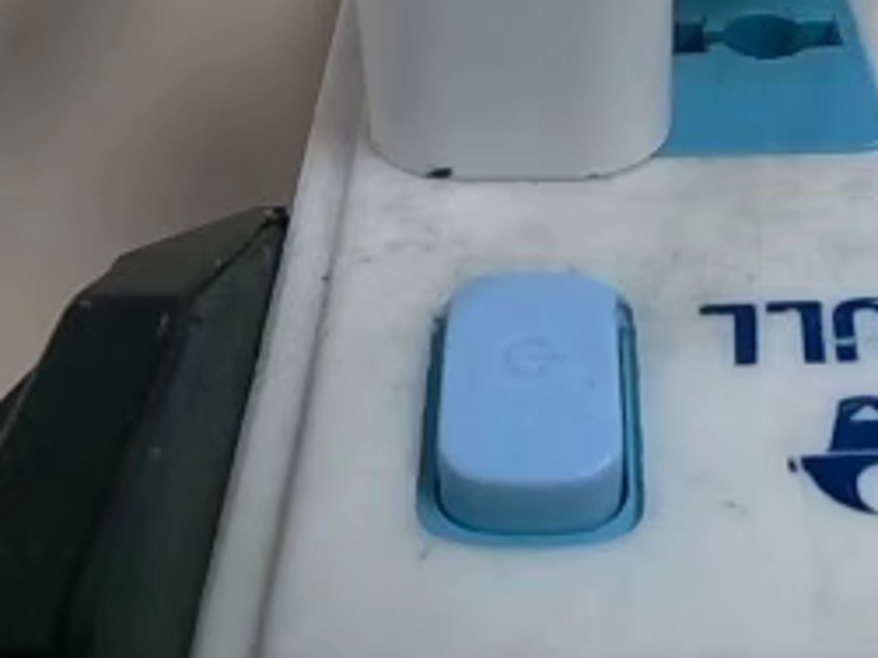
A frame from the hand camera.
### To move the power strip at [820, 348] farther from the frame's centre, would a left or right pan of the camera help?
left

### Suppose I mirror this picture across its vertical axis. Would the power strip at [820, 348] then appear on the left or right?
left

